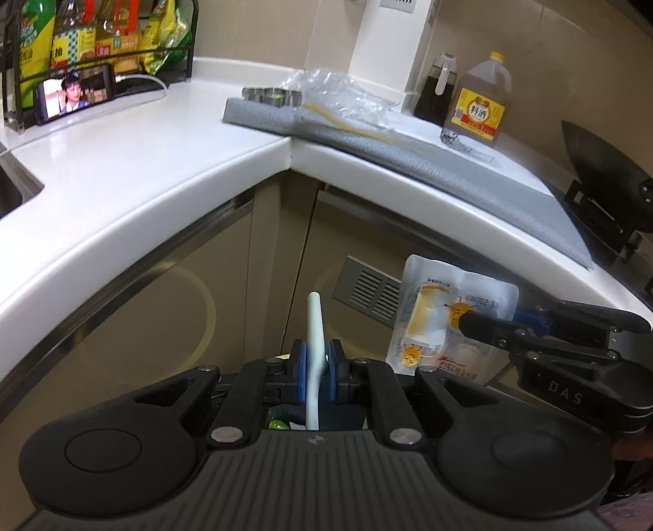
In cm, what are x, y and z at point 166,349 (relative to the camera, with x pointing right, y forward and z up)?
(-16.3, 29.2, -8.1)

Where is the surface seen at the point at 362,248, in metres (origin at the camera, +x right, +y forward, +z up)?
(0.057, 0.394, 0.033)

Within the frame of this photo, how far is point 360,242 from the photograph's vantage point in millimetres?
390

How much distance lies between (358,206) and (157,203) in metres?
0.239

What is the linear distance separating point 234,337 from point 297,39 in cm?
55.0

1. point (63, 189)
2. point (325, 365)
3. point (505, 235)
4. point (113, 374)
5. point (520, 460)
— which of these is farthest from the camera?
point (505, 235)

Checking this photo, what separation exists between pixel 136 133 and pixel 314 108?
0.210 metres

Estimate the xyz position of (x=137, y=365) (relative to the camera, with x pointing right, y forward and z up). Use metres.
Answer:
(-0.177, 0.250, -0.090)

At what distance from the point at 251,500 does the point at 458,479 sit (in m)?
0.038

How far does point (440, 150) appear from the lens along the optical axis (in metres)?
0.411

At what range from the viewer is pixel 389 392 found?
79mm

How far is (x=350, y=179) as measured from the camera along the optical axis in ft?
1.059

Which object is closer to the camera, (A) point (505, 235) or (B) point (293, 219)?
(A) point (505, 235)

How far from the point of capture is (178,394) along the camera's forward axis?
3.13 inches

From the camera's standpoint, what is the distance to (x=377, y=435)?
0.061 metres

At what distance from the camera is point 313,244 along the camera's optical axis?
42.6 cm

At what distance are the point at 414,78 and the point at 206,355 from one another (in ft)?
2.505

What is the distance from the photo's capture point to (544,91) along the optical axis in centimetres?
54.1

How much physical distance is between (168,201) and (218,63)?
1.743 ft

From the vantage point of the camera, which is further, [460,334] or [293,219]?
[293,219]

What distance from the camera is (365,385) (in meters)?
0.094

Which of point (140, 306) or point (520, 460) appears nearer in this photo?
point (520, 460)

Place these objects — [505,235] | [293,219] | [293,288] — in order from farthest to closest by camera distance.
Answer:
[293,288] > [293,219] > [505,235]
